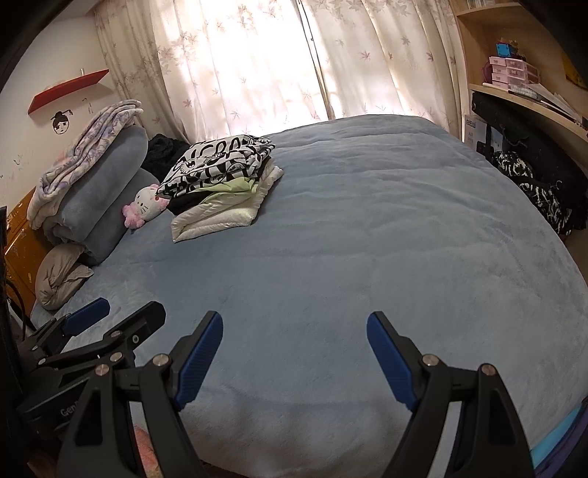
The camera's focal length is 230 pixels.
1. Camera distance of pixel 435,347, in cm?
22.5cm
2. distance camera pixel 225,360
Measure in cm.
29.2cm
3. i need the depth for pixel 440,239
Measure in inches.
14.1in
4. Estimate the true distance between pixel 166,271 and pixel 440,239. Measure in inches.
24.3in
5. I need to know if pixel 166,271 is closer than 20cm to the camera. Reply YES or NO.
NO
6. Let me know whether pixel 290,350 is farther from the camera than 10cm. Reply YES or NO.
YES
